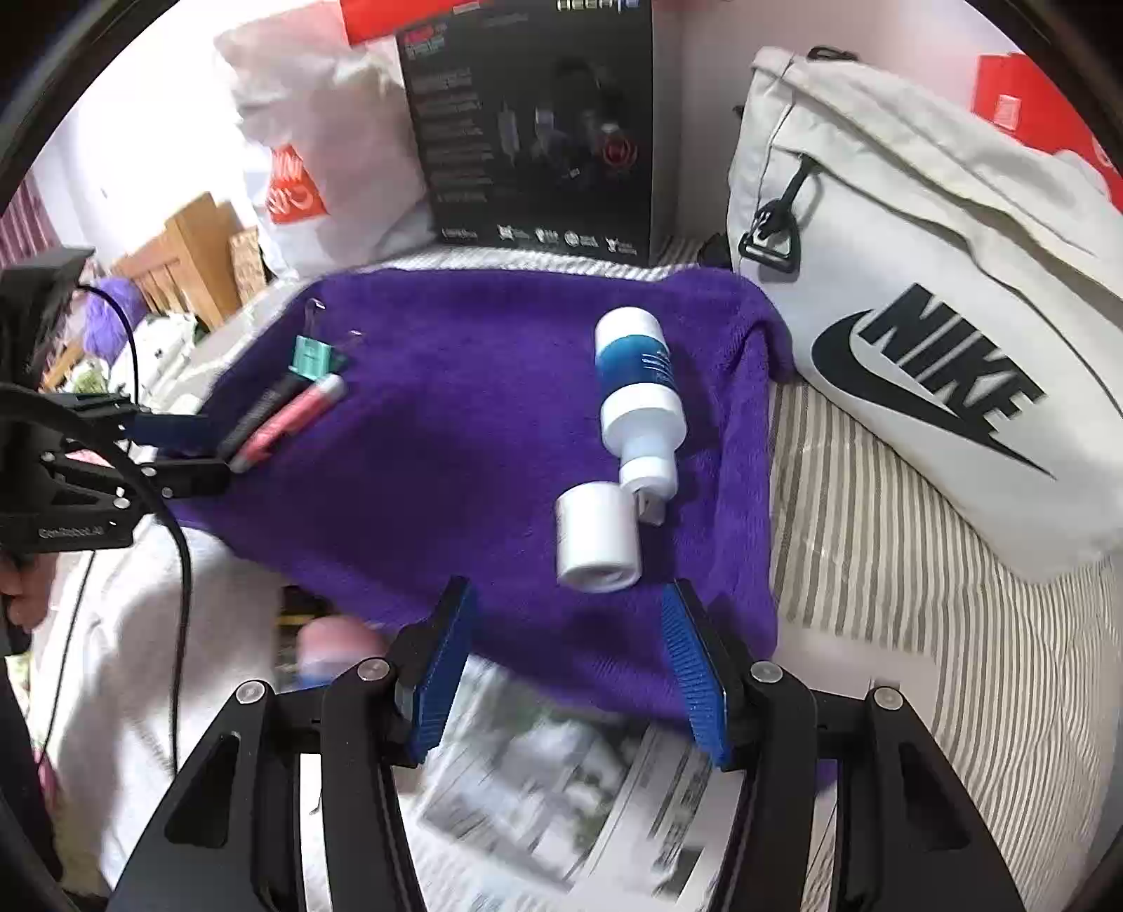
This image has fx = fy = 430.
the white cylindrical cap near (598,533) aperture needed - 2.8 cm.
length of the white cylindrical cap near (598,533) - 4.0 cm.
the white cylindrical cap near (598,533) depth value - 14.5 cm.
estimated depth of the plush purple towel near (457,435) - 21.1 cm.
